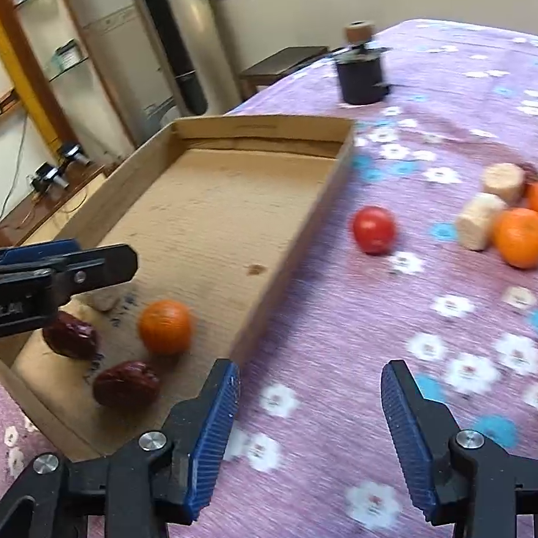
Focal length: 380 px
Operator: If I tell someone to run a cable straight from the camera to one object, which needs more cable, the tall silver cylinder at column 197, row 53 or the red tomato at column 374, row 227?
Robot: the tall silver cylinder
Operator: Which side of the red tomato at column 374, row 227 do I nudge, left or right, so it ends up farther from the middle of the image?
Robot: left
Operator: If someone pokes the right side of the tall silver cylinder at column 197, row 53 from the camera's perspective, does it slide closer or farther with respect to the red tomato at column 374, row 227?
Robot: farther
